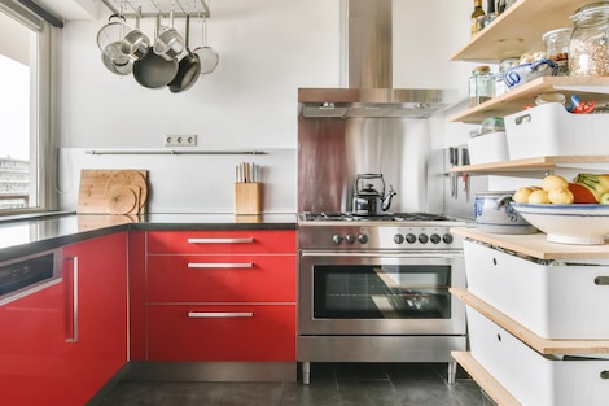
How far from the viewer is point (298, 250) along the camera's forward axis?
7.64 feet

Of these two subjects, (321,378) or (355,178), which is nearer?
(321,378)

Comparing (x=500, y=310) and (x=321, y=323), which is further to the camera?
(x=321, y=323)

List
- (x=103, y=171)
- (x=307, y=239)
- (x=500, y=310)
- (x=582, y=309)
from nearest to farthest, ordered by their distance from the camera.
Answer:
(x=582, y=309) → (x=500, y=310) → (x=307, y=239) → (x=103, y=171)

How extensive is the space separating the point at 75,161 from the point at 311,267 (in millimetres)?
1818

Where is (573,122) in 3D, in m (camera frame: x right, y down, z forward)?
(0.66, -0.20, 1.12)

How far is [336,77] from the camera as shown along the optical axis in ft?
9.77

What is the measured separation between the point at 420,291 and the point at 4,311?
1954mm

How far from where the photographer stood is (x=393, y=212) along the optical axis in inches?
117

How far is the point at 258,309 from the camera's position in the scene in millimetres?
2312

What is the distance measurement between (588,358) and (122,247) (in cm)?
196

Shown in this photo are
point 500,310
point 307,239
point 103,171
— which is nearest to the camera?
point 500,310

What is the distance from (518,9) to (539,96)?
0.25 m

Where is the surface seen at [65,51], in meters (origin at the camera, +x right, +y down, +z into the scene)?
(-1.67, -1.06, 2.84)

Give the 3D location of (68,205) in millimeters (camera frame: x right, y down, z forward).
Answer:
(-1645, 18, 2848)

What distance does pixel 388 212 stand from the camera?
2948 millimetres

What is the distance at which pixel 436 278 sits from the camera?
243 cm

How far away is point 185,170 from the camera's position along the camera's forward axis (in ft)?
9.51

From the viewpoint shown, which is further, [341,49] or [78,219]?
[341,49]

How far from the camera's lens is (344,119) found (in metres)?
2.93

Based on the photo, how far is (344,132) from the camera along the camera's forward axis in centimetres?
294

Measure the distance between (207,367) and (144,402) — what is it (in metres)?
0.38

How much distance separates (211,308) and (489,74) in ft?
5.55
